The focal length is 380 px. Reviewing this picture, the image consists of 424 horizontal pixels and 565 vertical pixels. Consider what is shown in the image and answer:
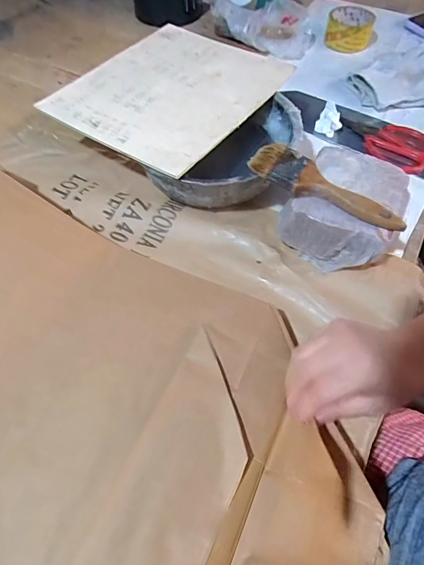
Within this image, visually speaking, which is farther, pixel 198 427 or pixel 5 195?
pixel 5 195

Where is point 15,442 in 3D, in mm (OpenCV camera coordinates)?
(-159, 130, 305)

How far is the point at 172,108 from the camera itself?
0.495 meters

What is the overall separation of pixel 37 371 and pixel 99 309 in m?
0.078

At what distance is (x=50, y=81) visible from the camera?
0.688 metres

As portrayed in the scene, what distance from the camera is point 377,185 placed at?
0.442 meters

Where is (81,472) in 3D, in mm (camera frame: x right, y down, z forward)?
(-101, 146, 290)

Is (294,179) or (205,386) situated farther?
(294,179)

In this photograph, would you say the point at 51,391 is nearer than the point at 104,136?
Yes

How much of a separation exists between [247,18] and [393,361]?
74.5 cm

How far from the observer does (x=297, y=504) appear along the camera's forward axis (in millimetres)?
281

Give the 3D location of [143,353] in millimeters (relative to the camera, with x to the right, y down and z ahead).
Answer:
(-62, 65, 343)

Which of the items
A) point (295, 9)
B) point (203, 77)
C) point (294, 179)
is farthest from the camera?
point (295, 9)

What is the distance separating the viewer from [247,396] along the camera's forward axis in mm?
322

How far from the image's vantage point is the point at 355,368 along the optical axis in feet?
0.928

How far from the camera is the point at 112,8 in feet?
2.879

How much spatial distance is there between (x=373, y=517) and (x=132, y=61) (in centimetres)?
62.7

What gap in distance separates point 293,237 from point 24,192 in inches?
12.65

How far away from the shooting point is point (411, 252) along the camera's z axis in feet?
1.508

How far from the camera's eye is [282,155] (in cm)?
41.9

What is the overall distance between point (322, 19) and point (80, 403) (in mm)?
950

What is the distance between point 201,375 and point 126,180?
319 mm

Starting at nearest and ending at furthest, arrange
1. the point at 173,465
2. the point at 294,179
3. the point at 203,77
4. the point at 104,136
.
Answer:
1. the point at 173,465
2. the point at 294,179
3. the point at 104,136
4. the point at 203,77
